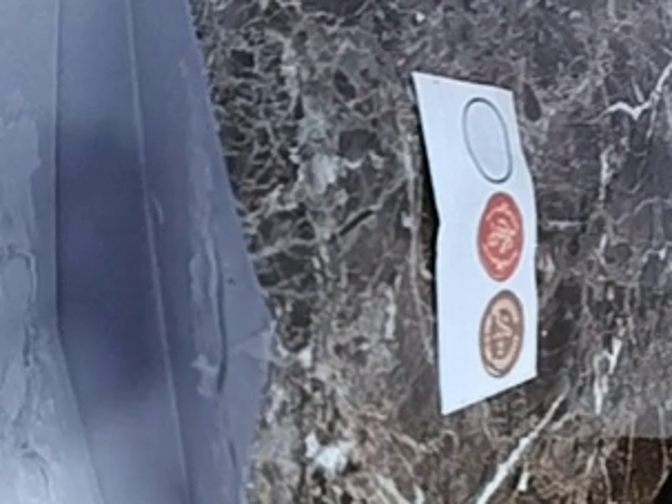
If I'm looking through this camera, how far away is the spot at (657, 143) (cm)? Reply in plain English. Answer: From the viewpoint of this photo, the spot at (657, 143) is 43.1 centimeters away.
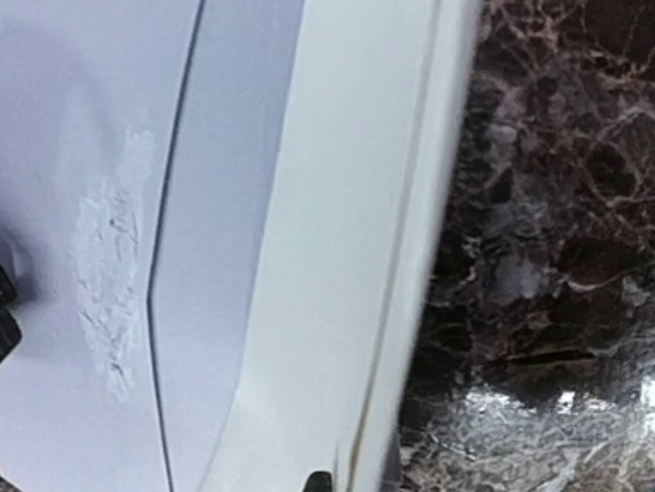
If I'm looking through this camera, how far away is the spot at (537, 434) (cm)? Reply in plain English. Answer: From the viewpoint of this photo, the spot at (537, 434) is 12.1 centimeters away.
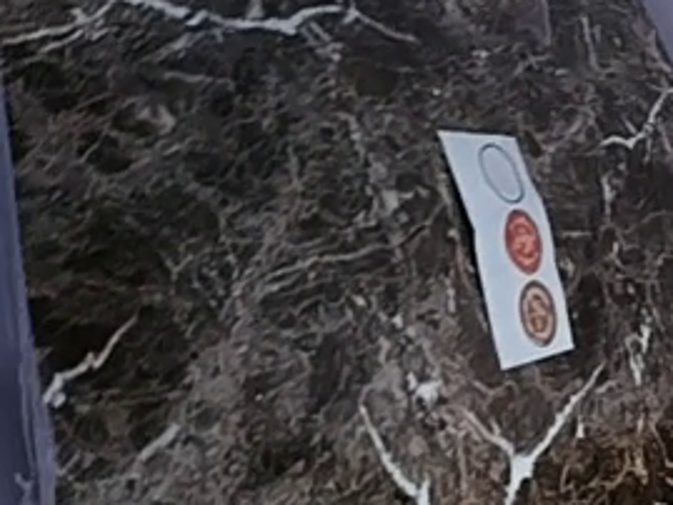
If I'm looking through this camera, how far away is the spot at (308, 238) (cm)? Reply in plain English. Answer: From the viewpoint of this photo, the spot at (308, 238) is 32.0 centimeters away.
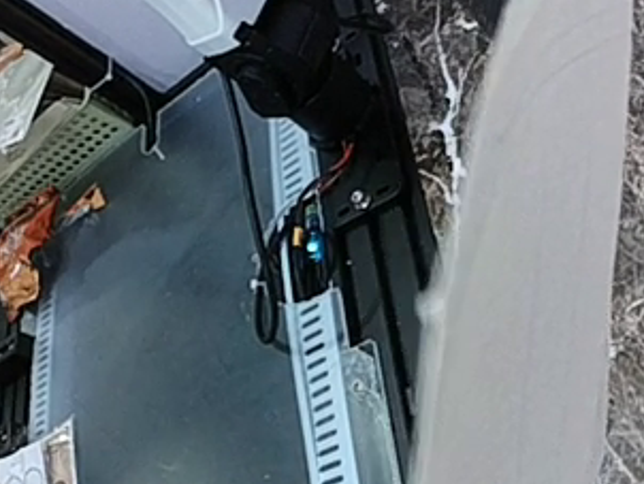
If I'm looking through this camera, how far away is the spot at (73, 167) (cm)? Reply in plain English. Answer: From the viewpoint of this photo, the spot at (73, 167) is 84.0 centimeters away.
